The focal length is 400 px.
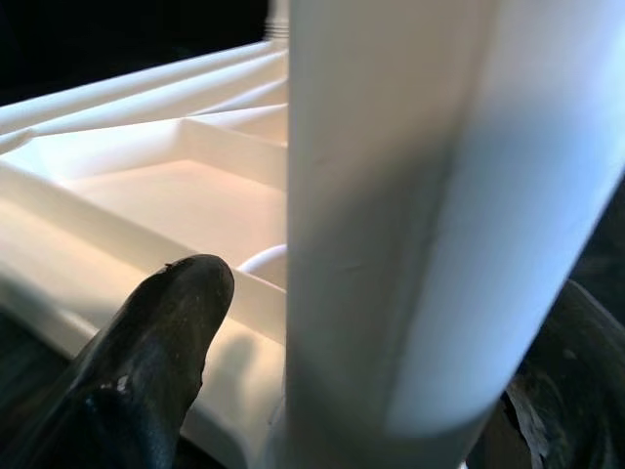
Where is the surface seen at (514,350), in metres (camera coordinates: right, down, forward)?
(0.032, 0.019, 0.063)

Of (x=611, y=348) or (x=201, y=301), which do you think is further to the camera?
(x=201, y=301)

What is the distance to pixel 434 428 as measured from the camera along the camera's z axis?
6.3cm

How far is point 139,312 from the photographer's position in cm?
6.9

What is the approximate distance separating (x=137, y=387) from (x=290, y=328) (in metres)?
0.029

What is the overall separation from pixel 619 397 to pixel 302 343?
0.048 metres

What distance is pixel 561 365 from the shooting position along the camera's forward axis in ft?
0.204

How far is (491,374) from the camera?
63 millimetres

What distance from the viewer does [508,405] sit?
2.74 inches

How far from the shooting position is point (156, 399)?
0.064 meters

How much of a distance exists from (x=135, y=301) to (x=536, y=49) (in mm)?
71

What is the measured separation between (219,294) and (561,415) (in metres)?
0.069

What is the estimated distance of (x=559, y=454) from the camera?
6.3 centimetres

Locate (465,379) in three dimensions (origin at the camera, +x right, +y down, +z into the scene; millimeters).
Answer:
(24, 23, 60)

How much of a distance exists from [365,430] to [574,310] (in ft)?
0.130

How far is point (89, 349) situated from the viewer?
6.3 cm

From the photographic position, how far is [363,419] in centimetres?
6.5

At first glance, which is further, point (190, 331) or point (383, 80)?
point (190, 331)

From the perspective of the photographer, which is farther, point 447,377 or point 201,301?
point 201,301

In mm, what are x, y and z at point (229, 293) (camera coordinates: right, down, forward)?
(-21, 16, 97)

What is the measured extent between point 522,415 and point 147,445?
0.207 ft
